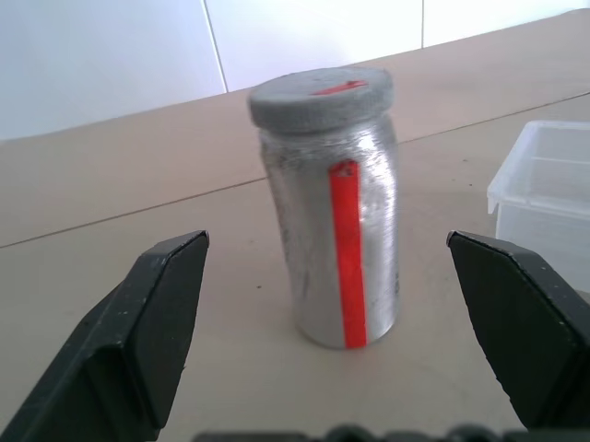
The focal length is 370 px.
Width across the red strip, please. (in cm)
1.0 cm
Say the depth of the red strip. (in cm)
14.3 cm
